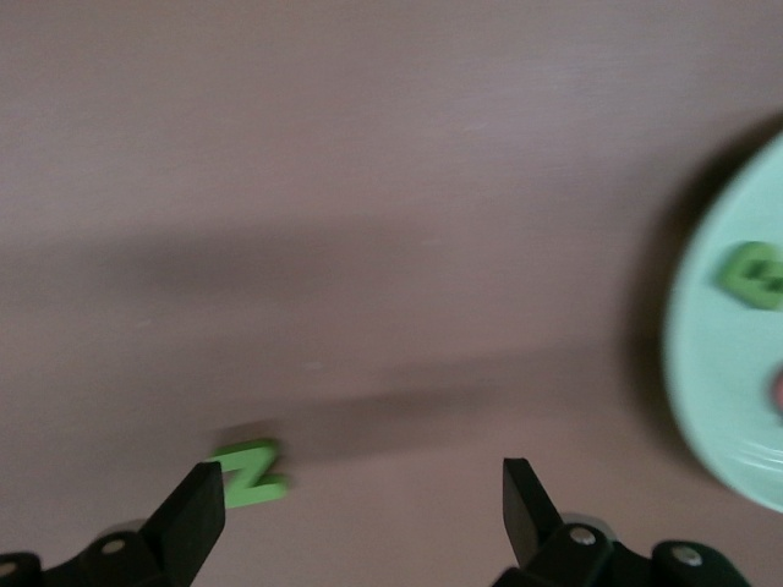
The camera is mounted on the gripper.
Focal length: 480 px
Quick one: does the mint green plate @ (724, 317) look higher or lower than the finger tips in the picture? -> Higher
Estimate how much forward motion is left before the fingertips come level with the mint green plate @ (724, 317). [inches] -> Around 2.2 in
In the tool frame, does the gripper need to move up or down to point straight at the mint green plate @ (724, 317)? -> Up
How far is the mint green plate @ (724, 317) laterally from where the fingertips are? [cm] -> 16.4 cm to the right
